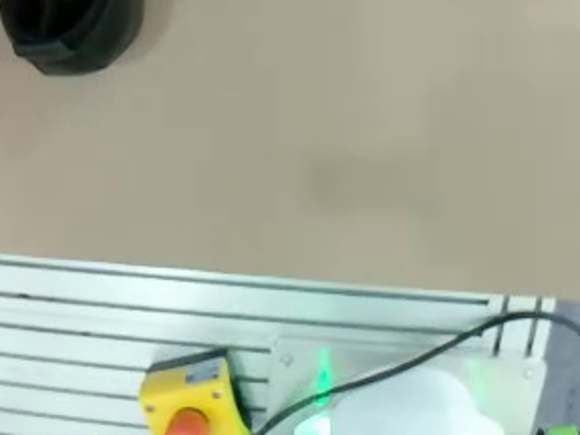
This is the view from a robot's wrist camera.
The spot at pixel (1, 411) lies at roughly 64 cm from the camera.
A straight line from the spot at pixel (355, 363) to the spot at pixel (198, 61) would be 31 cm long.
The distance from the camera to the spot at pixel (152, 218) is 44 cm.
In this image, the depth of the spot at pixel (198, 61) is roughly 41 cm.
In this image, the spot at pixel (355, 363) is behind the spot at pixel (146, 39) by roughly 21 cm.
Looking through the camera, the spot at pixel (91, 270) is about 60 cm away.
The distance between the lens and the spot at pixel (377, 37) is 40 cm.
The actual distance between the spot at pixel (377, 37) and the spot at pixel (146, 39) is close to 13 cm.
